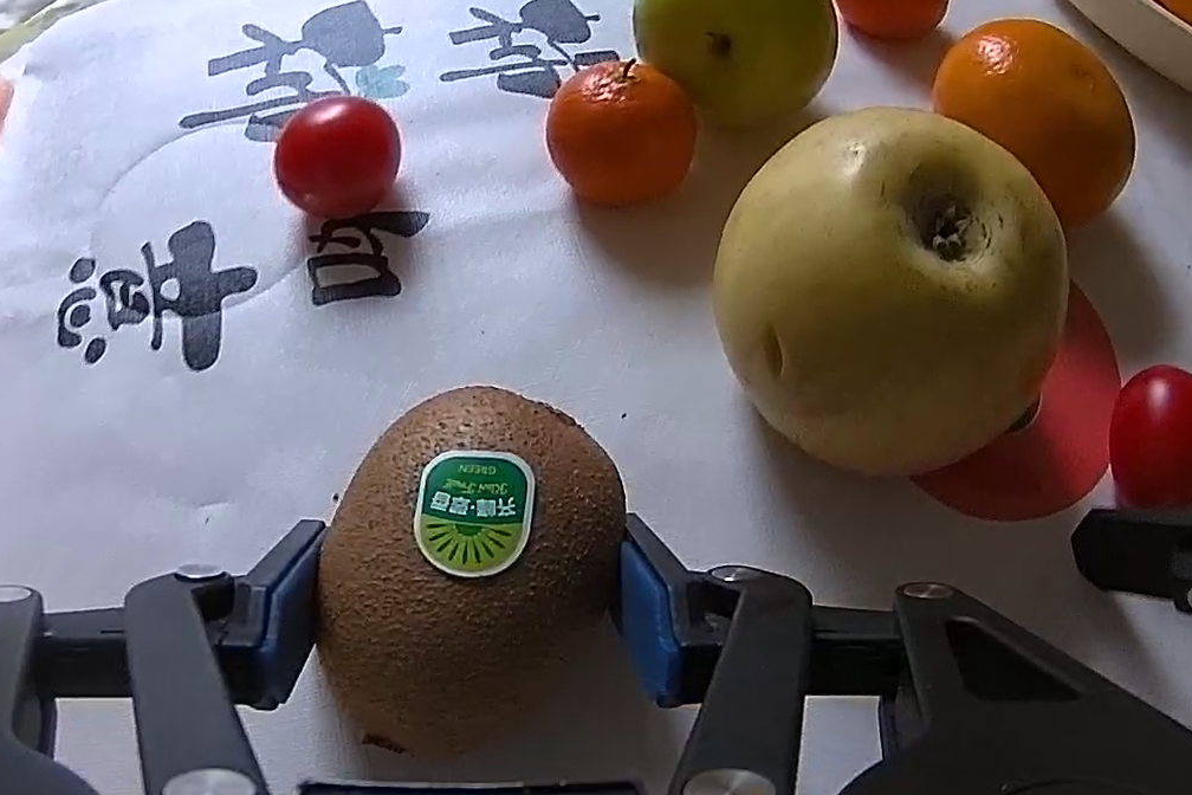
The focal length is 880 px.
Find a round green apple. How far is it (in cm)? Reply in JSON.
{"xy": [737, 18], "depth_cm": 19.7}
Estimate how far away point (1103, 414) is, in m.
0.169
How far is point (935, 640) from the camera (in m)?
0.083
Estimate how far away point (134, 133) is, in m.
0.251
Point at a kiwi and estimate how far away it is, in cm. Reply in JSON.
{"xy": [435, 658], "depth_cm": 11.9}
